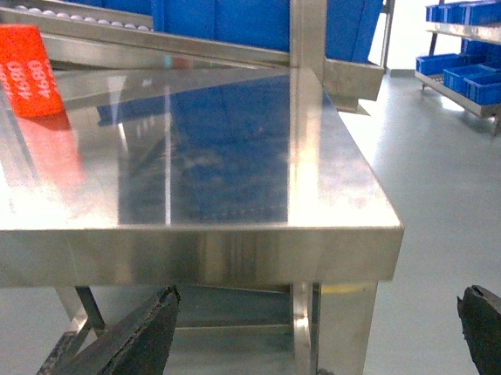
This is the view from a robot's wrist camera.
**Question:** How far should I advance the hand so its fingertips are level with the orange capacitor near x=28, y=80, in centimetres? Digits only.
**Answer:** 29.6

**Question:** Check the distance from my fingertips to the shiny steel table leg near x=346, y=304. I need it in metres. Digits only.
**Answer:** 0.146

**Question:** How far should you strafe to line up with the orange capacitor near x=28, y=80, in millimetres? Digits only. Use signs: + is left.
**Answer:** 276

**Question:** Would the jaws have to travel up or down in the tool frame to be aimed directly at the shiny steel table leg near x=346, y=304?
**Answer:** down

